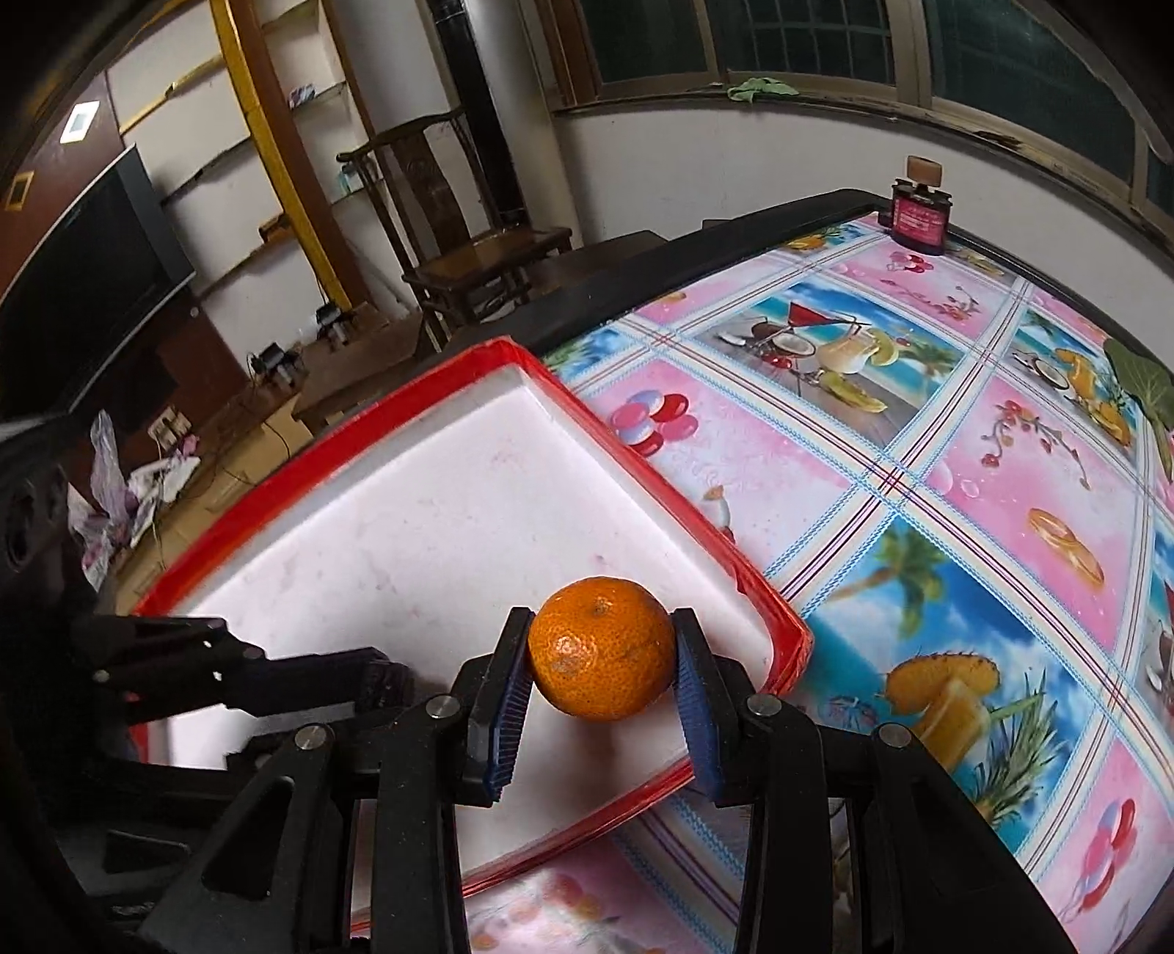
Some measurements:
Query: Towing the small dark red bottle at [920, 210] and the orange tangerine at [601, 646] away from the lens together, is the orange tangerine at [601, 646] the trailing one?
Result: Yes
Query: To check whether a tray fits between them, you run a ruler from the small dark red bottle at [920, 210] toward the orange tangerine at [601, 646]. Which way in the picture does it point, left or right?
Result: Left
Query: Picture this frame reflected across its vertical center line. On which side of the small dark red bottle at [920, 210], right or left, does the orange tangerine at [601, 646] land?
Result: Right
Query: If a sonar at the camera pinged, whose echo would come back last, the small dark red bottle at [920, 210] or the orange tangerine at [601, 646]?
Result: The small dark red bottle
